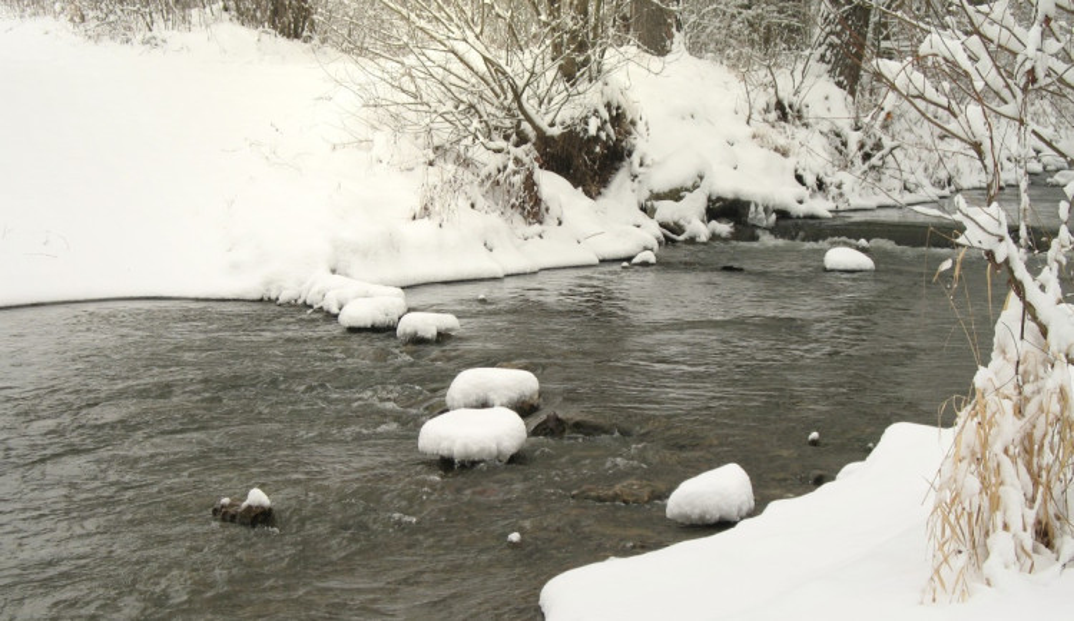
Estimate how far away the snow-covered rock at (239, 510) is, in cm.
502.7
